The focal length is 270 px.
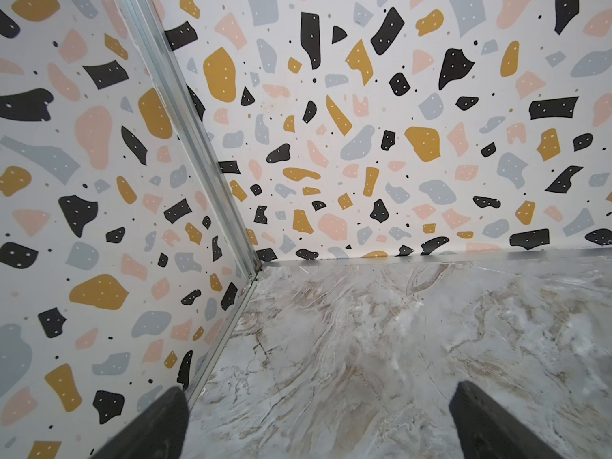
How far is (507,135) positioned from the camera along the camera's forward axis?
37.6cm

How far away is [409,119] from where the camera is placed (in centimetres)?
39.9

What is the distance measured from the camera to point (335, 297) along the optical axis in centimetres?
45.2

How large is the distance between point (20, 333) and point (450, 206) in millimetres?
561

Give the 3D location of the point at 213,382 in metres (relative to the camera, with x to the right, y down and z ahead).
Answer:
(-0.129, 0.203, 0.381)

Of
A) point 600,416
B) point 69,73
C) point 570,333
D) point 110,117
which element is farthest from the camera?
point 110,117

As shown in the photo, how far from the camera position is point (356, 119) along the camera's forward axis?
417mm

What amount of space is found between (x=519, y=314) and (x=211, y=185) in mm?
515

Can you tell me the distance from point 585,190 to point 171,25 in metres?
0.639

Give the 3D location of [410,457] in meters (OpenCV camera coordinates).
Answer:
(0.104, 0.211, 0.252)

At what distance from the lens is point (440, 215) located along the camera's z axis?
459 mm

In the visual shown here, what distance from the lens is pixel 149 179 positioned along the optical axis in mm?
416

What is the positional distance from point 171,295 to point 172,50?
345 mm

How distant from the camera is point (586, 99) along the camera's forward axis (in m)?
0.335

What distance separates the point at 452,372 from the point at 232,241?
1.431 feet

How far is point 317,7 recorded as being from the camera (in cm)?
35.9

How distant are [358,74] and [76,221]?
15.36 inches

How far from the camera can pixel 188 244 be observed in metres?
0.472

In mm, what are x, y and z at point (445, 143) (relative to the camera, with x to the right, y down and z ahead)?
(210, -118, 403)

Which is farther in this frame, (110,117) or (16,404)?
(110,117)

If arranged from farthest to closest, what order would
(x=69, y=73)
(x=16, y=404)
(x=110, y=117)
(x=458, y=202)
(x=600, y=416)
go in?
(x=458, y=202)
(x=110, y=117)
(x=69, y=73)
(x=16, y=404)
(x=600, y=416)

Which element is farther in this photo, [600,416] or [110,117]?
[110,117]

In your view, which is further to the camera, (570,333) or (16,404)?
(570,333)
